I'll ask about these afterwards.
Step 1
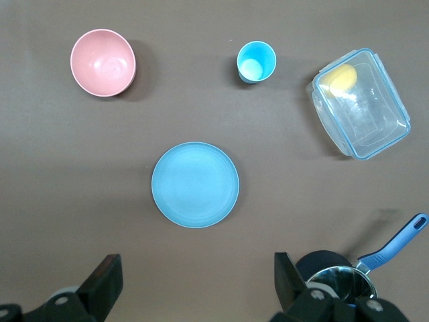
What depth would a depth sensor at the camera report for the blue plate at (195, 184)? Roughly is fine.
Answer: approx. 61 centimetres
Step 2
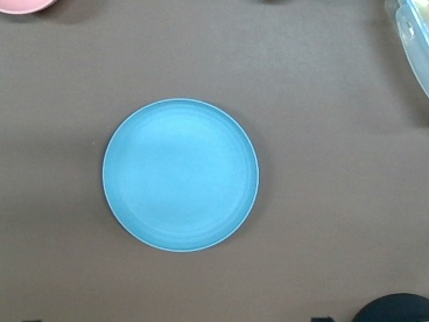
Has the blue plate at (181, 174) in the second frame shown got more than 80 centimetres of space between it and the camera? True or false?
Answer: false
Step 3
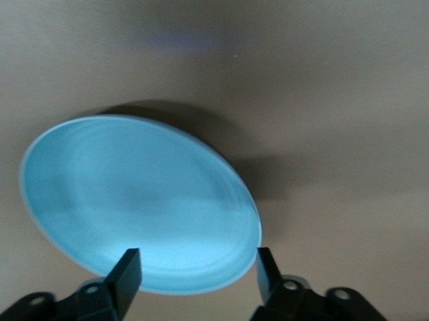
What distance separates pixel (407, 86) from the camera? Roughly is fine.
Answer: approx. 16 centimetres
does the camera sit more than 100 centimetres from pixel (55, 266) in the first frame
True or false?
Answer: false
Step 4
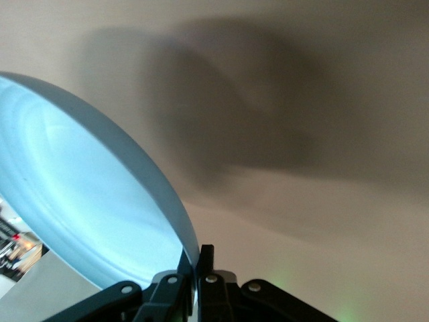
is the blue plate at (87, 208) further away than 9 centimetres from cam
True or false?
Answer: true
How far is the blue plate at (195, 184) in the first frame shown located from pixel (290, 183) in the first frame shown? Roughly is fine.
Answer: approx. 23 centimetres
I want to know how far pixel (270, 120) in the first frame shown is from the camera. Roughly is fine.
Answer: approx. 60 centimetres
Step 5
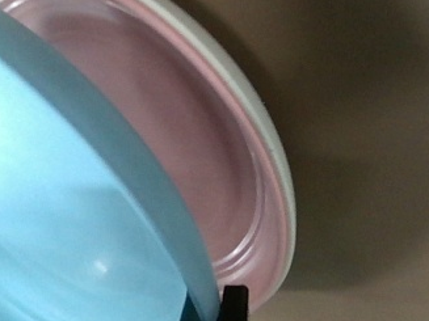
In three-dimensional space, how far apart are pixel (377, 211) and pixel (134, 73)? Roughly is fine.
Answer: approx. 11 centimetres
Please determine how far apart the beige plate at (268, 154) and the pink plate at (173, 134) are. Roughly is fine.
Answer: approx. 5 centimetres
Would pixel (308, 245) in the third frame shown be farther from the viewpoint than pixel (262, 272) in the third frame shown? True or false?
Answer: true
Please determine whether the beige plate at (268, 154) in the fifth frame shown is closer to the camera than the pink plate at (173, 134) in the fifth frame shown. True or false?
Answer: true
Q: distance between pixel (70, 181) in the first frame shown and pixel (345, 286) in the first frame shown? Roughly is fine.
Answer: approx. 68 centimetres
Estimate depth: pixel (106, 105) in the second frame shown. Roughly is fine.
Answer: approx. 59 centimetres
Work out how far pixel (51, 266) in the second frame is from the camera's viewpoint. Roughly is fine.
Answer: approx. 62 centimetres
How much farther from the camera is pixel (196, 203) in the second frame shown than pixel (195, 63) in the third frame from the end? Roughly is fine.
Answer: 44 centimetres
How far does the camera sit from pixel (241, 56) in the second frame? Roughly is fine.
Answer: approx. 58 centimetres
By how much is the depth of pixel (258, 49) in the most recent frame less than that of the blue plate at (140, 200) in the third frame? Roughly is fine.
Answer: 4 centimetres
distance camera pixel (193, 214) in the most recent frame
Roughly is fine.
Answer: approx. 22 centimetres
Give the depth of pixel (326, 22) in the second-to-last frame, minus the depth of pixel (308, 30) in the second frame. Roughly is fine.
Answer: -45 centimetres
